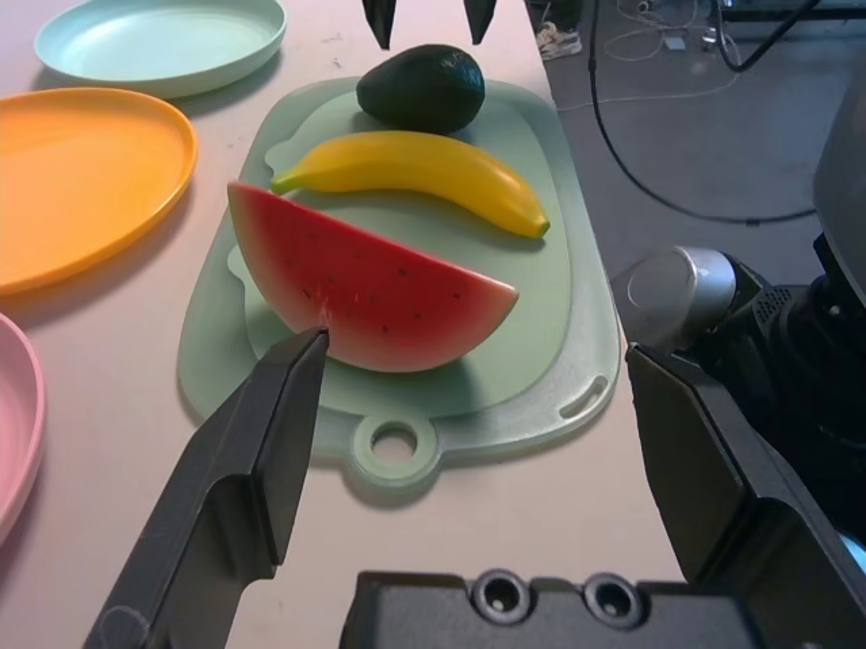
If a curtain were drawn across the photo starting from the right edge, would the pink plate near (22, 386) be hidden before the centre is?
no
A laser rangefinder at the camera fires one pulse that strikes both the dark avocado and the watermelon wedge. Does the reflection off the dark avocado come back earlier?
no
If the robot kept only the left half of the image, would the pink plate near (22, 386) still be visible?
yes
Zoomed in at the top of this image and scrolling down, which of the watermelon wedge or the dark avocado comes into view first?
the dark avocado
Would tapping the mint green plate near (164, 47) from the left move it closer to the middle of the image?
yes
